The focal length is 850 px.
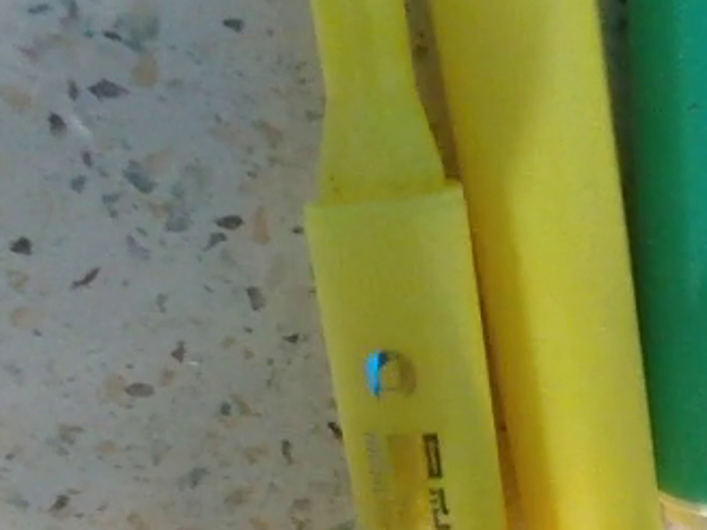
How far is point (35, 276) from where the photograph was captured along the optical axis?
84mm

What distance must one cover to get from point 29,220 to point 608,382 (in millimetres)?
57

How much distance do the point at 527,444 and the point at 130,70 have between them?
5.2 cm

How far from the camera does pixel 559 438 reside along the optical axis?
0.080 meters

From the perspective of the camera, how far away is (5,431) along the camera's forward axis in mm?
87

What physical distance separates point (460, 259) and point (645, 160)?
0.074ft

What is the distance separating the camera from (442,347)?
7.7 centimetres

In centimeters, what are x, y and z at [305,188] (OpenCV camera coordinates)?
(-0.5, -0.7, 8.6)

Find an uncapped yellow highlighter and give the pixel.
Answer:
[410, 475]

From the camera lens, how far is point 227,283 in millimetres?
87

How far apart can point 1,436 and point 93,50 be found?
0.125 feet

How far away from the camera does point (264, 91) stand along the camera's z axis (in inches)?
3.31

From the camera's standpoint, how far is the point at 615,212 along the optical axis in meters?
0.079

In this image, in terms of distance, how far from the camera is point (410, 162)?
7.6 centimetres

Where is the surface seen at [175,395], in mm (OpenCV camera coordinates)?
(-18, 13, 88)
